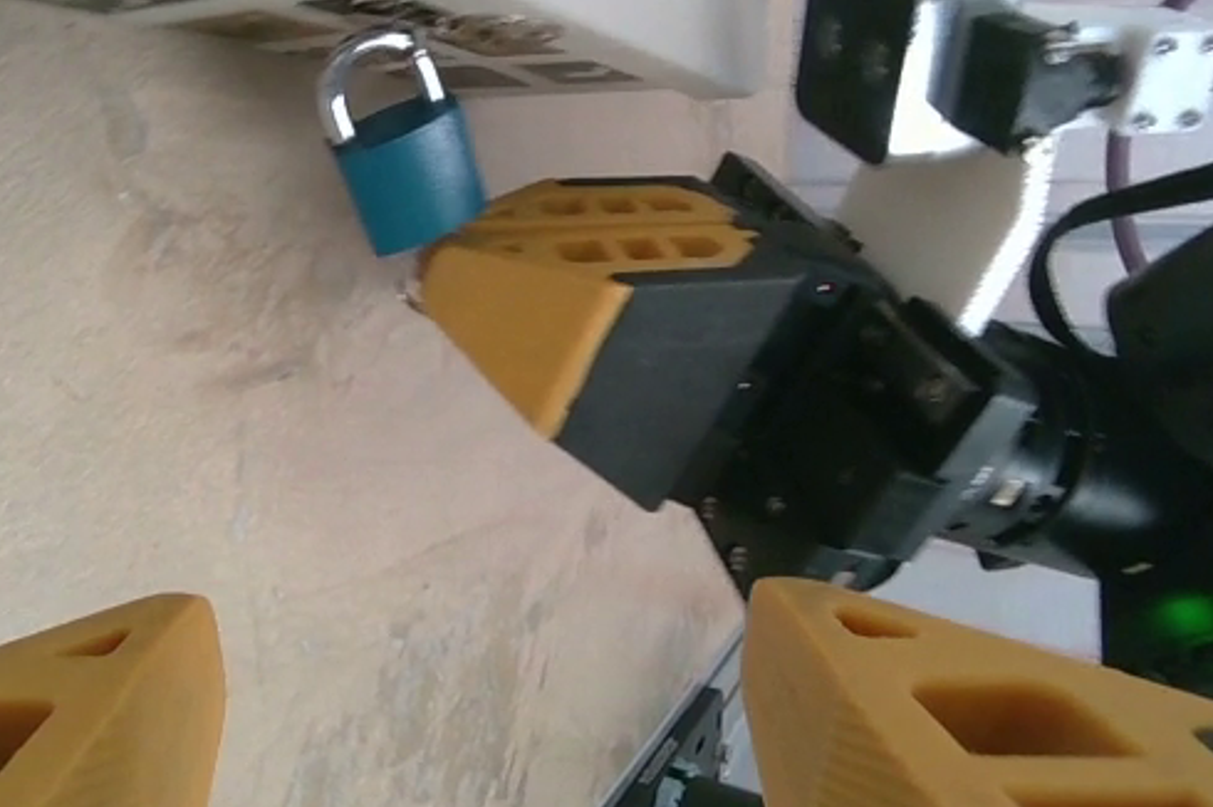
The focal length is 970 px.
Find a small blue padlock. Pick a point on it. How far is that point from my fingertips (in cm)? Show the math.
Where the fingertips would meet: at (473, 628), depth ~ 9.4 cm
Small blue padlock: at (407, 159), depth ~ 17.1 cm
Forward = object depth - fingertip depth = 17.1 - 9.4 = 7.7 cm
Right of the fingertips ~ -1.1 cm
Down from the fingertips ~ -5.5 cm
Distance = sqrt(forward**2 + right**2 + down**2) = sqrt(7.7**2 + (-1.1)**2 + (-5.5)**2) = 9.5 cm
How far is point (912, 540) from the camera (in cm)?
18.4
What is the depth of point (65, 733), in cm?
6.6
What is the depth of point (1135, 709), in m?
0.065
